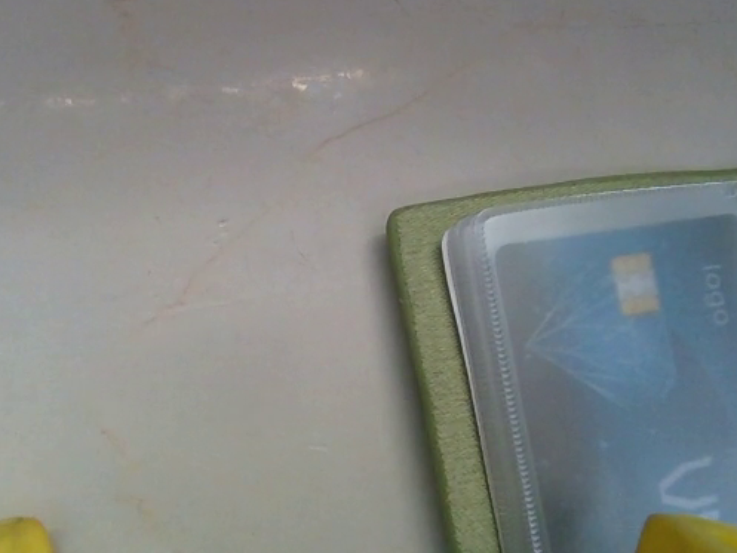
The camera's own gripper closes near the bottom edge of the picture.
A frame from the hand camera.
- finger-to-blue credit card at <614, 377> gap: 5.7 cm
